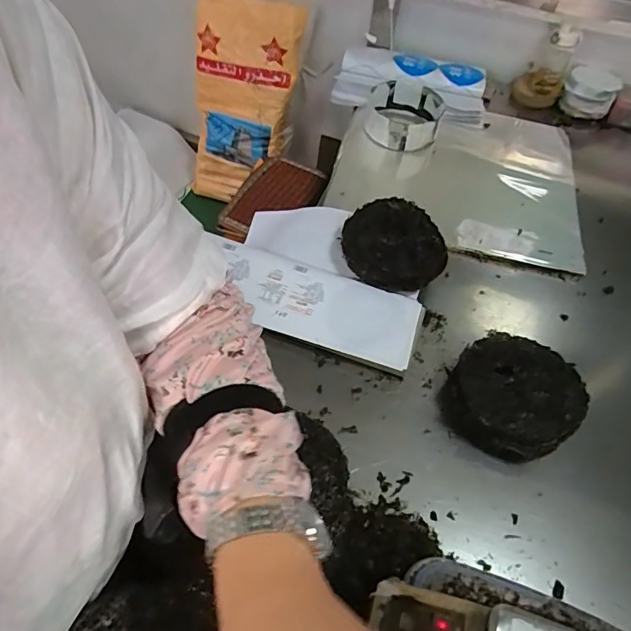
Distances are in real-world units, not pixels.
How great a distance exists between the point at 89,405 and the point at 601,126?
171.5 cm

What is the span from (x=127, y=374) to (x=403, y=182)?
3.759 ft

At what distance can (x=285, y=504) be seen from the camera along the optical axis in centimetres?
25.2

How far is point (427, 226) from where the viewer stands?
3.210ft

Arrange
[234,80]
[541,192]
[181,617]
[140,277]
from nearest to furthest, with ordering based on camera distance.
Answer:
1. [140,277]
2. [181,617]
3. [541,192]
4. [234,80]

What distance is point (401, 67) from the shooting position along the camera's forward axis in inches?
55.59

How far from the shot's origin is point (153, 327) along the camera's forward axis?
313mm

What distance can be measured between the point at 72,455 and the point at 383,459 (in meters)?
0.630

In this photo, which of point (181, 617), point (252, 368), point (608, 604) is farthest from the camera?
point (608, 604)

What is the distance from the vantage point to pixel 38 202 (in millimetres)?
200

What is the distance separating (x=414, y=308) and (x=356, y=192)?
0.635m

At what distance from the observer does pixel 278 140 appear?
5.928ft

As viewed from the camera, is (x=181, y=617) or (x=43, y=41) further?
(x=181, y=617)

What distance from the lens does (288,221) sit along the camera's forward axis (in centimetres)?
115.4

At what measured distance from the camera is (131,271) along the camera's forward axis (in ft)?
0.922

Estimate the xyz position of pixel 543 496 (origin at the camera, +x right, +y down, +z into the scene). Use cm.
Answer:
(38.5, 30.5, 80.3)

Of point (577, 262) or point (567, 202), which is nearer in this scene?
point (577, 262)

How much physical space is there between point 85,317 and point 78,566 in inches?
6.41

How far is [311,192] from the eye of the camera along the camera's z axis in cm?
144.4

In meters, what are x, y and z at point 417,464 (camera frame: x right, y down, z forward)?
(0.172, 0.253, 0.805)

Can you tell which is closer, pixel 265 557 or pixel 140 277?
pixel 265 557

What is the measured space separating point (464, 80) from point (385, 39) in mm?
279

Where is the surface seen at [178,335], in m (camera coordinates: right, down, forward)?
(-0.093, 0.013, 0.322)
